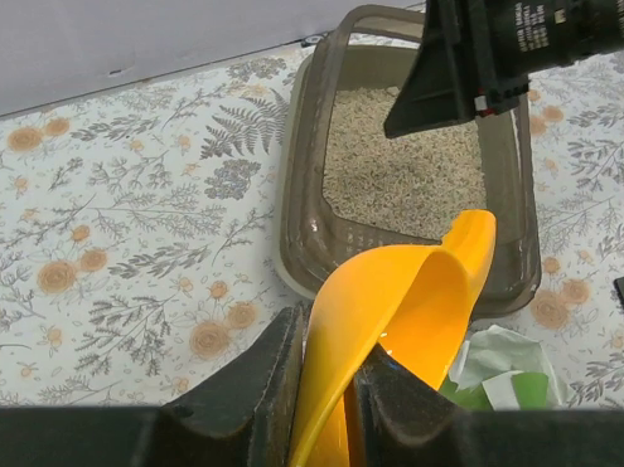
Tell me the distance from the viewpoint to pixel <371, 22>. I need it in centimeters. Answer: 61.8 cm
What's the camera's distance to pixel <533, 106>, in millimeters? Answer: 678 mm
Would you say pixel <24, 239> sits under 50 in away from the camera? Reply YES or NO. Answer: YES
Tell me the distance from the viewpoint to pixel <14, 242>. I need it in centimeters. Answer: 55.4 cm
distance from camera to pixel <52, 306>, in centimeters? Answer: 51.8 cm
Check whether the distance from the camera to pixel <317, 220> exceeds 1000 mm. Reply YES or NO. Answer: NO
